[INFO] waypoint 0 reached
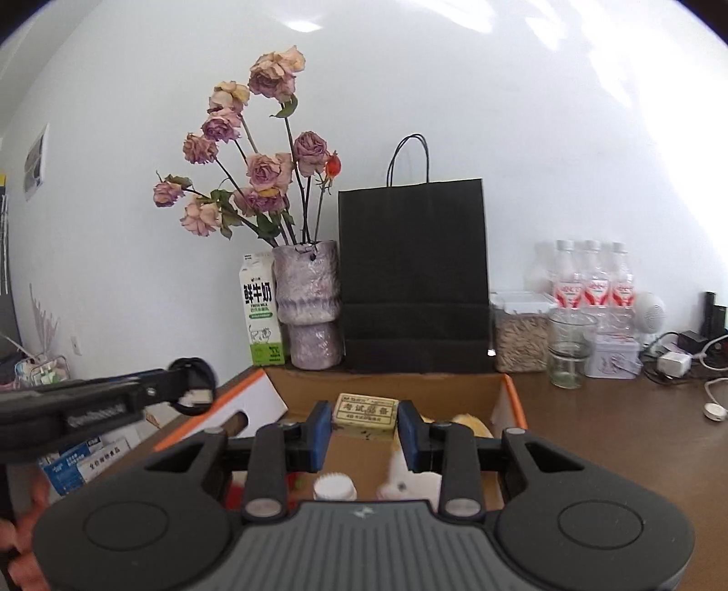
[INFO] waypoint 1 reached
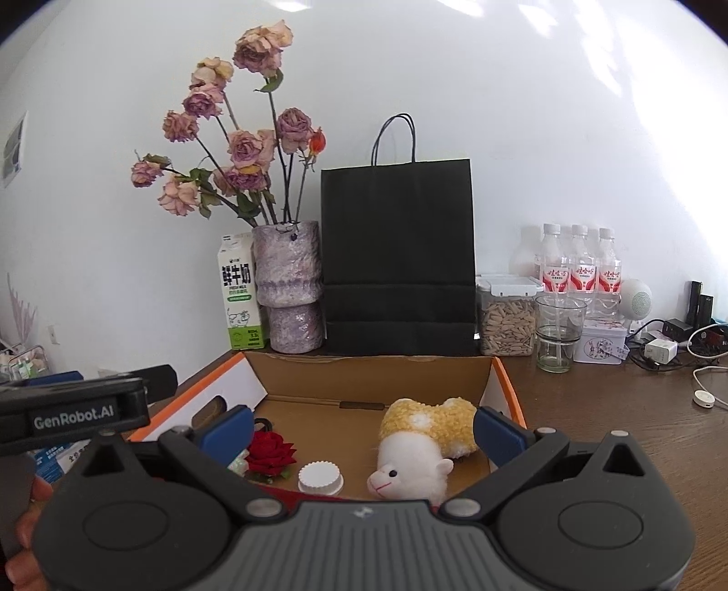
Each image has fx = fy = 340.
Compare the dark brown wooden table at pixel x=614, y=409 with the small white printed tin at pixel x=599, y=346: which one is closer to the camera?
dark brown wooden table

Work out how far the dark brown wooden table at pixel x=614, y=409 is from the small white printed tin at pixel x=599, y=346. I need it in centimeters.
15.9

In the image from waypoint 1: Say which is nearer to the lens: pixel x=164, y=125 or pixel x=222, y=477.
pixel x=222, y=477

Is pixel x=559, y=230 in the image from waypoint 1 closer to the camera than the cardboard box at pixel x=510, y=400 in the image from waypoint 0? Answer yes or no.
No.

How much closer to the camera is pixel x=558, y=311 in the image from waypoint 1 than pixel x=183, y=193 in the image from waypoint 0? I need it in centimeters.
9.4

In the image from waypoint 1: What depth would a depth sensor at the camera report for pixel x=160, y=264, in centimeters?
77.3

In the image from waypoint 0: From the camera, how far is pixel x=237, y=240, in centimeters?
75.1

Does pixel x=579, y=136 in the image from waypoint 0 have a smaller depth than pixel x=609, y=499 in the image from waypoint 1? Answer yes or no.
No.

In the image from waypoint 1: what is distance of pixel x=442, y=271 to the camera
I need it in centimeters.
52.0

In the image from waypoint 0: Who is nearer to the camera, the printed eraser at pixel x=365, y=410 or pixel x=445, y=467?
pixel x=445, y=467

